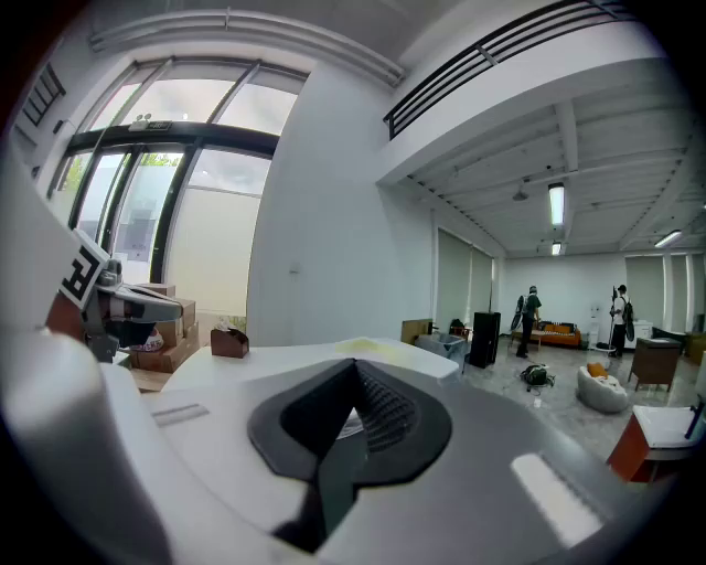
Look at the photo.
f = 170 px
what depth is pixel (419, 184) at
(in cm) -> 211.3cm.
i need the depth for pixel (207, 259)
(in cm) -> 128.7cm.
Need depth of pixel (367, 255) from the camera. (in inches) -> 70.3in.
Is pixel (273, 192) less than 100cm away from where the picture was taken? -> No.
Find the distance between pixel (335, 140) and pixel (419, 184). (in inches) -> 50.6in.
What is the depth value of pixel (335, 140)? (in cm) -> 158.1cm.
